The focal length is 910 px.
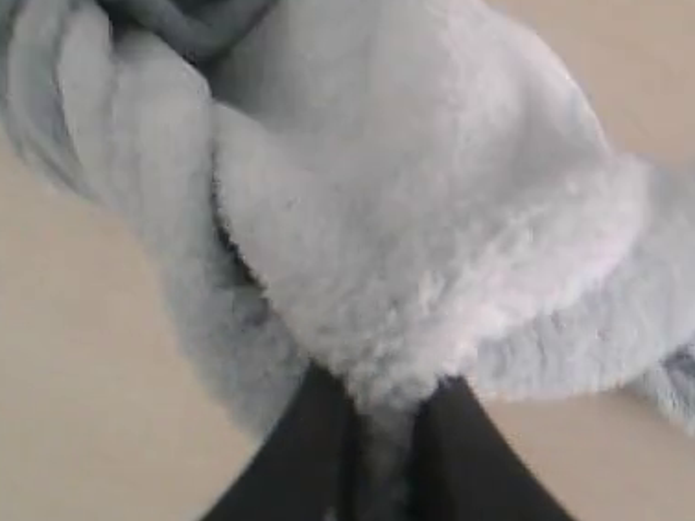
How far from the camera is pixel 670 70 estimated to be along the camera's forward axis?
354mm

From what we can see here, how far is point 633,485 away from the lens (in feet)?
1.09

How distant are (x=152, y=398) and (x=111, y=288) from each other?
0.04 metres

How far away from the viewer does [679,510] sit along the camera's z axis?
33.2 cm

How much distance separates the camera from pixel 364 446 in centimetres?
10.0

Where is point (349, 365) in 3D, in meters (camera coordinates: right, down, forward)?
(0.000, 0.012, 0.109)

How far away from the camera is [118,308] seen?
34.4cm

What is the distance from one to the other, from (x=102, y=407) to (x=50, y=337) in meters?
0.03

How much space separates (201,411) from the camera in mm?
339

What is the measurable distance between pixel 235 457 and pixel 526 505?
0.27 meters

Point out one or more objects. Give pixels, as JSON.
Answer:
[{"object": "fluffy towel", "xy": [389, 175]}]

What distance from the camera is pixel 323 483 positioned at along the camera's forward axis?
0.279 ft

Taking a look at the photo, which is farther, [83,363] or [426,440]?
[83,363]

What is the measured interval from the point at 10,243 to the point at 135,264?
0.05 m

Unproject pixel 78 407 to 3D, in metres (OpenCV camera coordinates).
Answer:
(-0.097, 0.052, 0.340)

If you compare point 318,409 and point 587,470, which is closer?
point 318,409

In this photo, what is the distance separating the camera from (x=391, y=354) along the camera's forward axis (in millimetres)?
109
